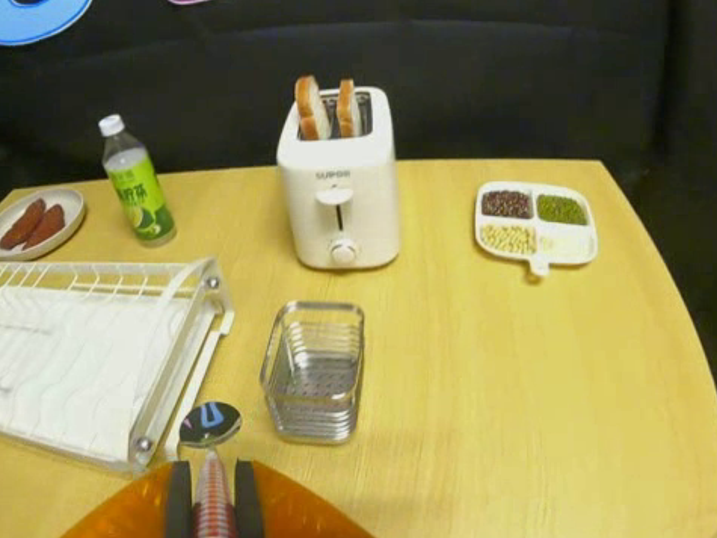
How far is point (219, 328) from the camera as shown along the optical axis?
19.85 inches

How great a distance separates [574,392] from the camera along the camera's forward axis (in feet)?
1.348

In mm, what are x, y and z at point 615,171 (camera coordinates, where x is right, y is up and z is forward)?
(537, 215, 891)

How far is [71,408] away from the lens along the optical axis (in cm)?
41.8

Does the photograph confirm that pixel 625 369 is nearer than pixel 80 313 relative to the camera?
Yes

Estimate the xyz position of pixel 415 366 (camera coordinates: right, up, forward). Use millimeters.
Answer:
(56, -101, 451)

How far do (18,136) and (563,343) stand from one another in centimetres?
103.6

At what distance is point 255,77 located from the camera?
757mm

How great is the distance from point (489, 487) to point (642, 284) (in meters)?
0.323

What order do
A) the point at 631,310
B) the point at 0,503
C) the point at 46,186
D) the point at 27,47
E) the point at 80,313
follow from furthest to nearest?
the point at 46,186 > the point at 27,47 > the point at 80,313 > the point at 631,310 > the point at 0,503

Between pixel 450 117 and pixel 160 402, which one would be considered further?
pixel 450 117

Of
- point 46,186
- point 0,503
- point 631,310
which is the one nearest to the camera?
point 0,503

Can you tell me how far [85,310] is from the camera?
53.5 centimetres

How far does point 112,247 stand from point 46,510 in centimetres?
44.5

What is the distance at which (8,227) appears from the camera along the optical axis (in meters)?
0.709

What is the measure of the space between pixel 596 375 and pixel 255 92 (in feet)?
2.288

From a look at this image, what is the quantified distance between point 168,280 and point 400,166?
399 mm

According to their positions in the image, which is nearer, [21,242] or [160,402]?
[160,402]

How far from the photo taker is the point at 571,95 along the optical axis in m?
0.781

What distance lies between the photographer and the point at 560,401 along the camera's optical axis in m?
0.404

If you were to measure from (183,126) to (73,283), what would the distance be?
0.410 meters

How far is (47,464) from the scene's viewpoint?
36.8 centimetres

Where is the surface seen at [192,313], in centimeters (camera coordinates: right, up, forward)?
(-15.3, -4.8, 43.9)
